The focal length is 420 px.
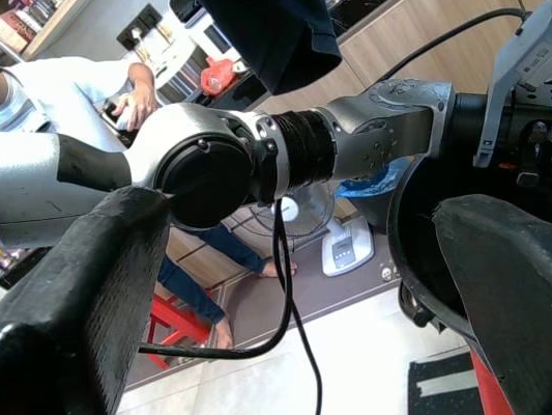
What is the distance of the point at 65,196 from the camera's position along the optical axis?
0.227 m

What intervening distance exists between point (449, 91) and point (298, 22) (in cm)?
20.7

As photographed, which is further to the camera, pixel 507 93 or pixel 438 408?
pixel 438 408

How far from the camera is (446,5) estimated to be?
1.063 meters

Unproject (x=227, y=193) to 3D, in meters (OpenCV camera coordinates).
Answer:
(-0.030, -0.009, 0.262)

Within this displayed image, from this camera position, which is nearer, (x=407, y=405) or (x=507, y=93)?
(x=507, y=93)

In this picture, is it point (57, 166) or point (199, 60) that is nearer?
point (57, 166)

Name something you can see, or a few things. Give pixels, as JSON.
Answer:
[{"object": "small fan", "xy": [302, 215]}, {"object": "red stool", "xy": [186, 325]}, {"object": "person", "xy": [60, 94]}]

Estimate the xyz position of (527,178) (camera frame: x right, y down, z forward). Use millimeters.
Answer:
(190, -22, 313)

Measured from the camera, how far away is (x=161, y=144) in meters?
0.244

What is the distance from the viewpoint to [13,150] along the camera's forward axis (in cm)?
22.1

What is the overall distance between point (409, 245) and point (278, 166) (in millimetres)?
121

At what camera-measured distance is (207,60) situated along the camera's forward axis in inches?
50.42

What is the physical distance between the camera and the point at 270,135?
27.6 centimetres

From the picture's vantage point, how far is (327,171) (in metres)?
0.305

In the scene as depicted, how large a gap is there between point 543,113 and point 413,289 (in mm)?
155

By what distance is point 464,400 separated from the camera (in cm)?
86.4

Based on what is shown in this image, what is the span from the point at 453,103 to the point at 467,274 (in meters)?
0.257
